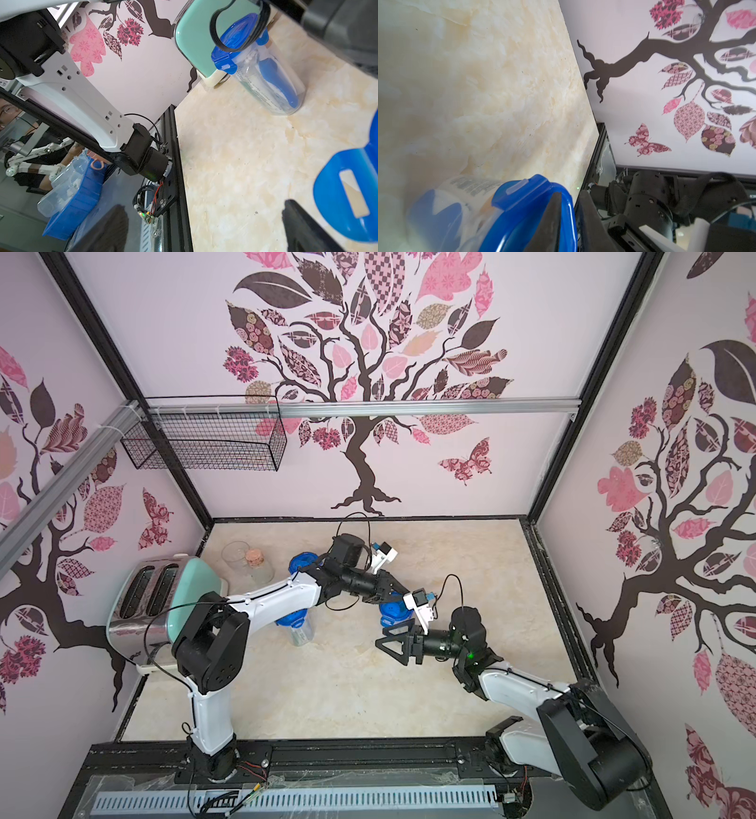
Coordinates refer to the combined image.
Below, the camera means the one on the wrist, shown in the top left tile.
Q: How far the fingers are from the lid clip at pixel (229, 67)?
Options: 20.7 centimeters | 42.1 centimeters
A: 20.7 centimeters
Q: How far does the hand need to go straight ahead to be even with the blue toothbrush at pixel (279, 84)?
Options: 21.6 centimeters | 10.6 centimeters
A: 21.6 centimeters
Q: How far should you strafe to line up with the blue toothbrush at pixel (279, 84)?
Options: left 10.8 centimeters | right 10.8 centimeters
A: right 10.8 centimeters
